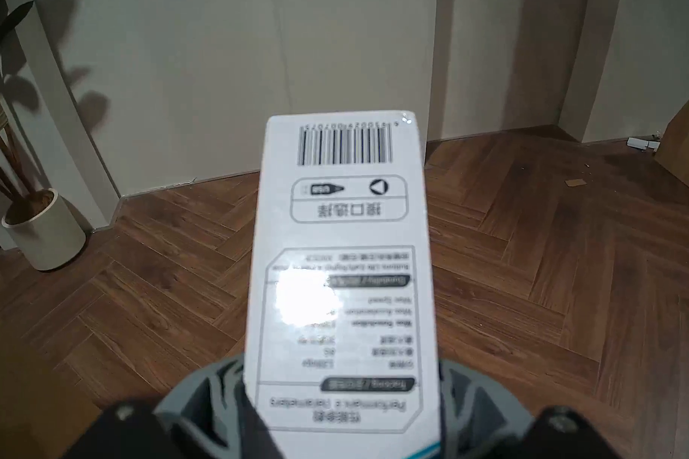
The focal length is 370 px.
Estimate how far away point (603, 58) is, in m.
1.339
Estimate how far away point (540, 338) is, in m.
0.888
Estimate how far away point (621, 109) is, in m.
1.512
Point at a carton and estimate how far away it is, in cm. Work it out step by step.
Pixel: (338, 291)
Edges: (243, 369), (439, 365)
Size in the image = sqrt((439 - 243)^2 + (369 - 365)^2) = 196 px
Actual size: about 4.4 cm
Distance from the camera = focal length * actual size / size in the image = 370 * 4.4 / 196 = 8.3 cm
